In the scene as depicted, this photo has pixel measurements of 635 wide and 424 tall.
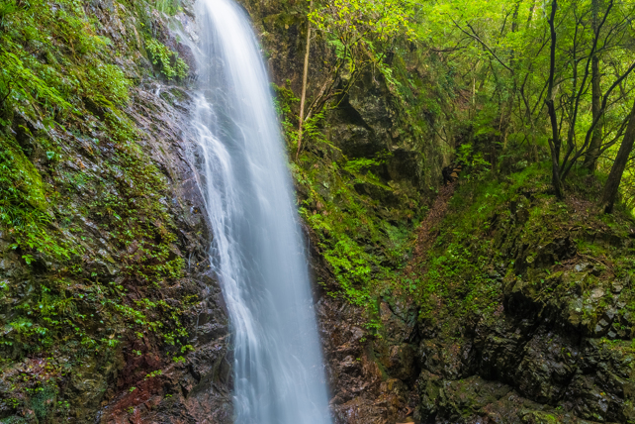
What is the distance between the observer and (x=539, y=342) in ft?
21.0

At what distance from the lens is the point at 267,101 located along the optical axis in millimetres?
10010

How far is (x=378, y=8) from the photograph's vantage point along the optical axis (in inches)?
403

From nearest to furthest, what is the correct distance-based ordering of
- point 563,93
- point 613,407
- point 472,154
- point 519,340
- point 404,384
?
point 613,407 → point 519,340 → point 404,384 → point 563,93 → point 472,154

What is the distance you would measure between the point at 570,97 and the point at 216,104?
8.65 metres

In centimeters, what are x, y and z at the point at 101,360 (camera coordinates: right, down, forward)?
(-241, 173, 489)

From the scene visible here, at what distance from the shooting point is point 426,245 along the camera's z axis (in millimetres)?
10514

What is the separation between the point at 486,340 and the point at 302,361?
145 inches

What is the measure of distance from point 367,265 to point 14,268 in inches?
249

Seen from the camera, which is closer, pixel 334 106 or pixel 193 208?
pixel 193 208

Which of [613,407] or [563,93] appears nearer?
[613,407]

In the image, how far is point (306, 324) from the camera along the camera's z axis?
760 cm

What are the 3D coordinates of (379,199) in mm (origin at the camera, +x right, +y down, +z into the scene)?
(1826, -321, 10758)

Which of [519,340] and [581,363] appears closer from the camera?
[581,363]

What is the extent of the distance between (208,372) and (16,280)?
8.34 ft

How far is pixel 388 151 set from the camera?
11.1 meters

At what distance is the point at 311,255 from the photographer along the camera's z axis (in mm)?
8426

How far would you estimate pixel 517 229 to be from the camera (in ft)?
27.1

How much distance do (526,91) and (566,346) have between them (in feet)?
25.4

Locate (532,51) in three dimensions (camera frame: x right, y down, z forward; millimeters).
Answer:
(5424, -4010, 9191)

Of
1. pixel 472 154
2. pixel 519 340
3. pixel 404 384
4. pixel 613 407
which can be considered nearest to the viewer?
pixel 613 407

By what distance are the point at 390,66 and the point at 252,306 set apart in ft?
28.0

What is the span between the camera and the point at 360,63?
1061cm
